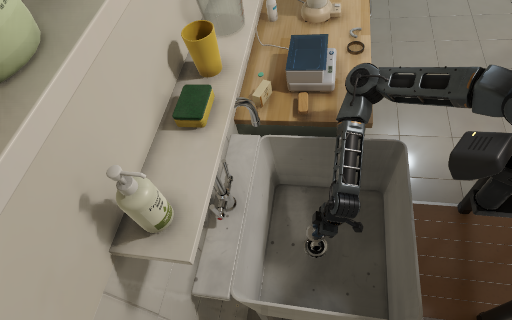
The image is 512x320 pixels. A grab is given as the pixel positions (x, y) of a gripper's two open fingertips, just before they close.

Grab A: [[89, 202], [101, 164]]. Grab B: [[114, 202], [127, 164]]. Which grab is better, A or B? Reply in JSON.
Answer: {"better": "B", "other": "misses"}

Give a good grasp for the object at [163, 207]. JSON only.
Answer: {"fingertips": [[112, 197], [131, 166]]}

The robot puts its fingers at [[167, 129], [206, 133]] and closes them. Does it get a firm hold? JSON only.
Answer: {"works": false, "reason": "slips"}

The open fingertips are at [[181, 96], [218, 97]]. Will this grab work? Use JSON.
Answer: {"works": true}

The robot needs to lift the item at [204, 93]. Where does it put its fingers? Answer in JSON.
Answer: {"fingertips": [[172, 122], [211, 121]]}

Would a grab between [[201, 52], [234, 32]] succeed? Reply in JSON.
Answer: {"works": false, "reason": "finger_hits_object"}

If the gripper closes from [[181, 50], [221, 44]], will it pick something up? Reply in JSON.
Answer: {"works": true}

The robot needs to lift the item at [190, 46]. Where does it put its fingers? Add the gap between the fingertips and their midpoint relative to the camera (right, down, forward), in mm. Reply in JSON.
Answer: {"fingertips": [[182, 43], [222, 39]], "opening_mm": 90, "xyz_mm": [-118, -257, 730]}

